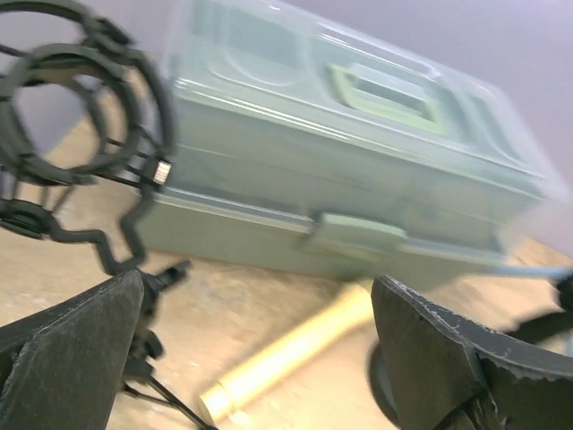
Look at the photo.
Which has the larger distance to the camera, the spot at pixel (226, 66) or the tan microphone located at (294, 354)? the tan microphone located at (294, 354)
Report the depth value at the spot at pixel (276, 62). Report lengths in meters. 0.318 m
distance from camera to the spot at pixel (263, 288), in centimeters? 43.3 cm
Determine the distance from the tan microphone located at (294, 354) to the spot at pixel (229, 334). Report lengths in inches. 2.7 in
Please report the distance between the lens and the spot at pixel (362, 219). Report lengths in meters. 0.375 m
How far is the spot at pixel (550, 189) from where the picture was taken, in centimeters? 38.5 cm
